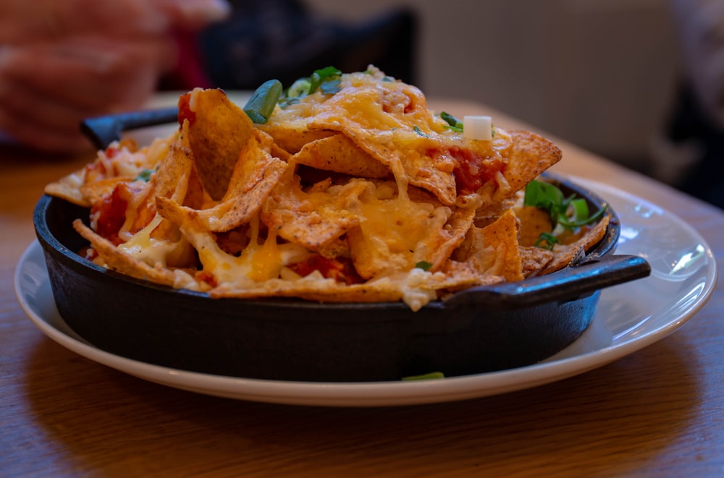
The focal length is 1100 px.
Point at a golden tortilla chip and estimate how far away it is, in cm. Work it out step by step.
Position in the image: (242, 187)
Edges: (206, 229), (270, 139)
Span in pixels = √((270 − 206)² + (229 − 139)²) = 110 px
True span ≈ 4.0 cm
Distance = focal length × true span / span in pixels = 1100 × 4.0 / 110 = 40.0 cm
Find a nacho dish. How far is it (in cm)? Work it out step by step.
Position in the image: (328, 196)
Edges: (45, 191), (606, 213)
Span in pixels = √((606 − 45)² + (213 − 191)²) = 561 px
True span ≈ 21.3 cm
Distance = focal length × true span / span in pixels = 1100 × 21.3 / 561 = 41.8 cm
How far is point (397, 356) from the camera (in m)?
0.375
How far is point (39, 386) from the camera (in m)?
0.419
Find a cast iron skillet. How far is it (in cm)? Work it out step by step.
Position in the image: (325, 327)
Edges: (60, 310), (642, 275)
Span in pixels = √((642 − 60)² + (310 − 275)²) = 583 px
True span ≈ 20.1 cm
Distance = focal length × true span / span in pixels = 1100 × 20.1 / 583 = 37.9 cm
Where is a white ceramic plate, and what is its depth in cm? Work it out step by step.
Position in the image: (593, 350)
Edges: (40, 330), (709, 294)
Span in pixels = √((709 − 40)² + (330 − 294)²) = 670 px
True span ≈ 26.5 cm
Distance = focal length × true span / span in pixels = 1100 × 26.5 / 670 = 43.5 cm
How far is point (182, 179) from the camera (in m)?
0.416
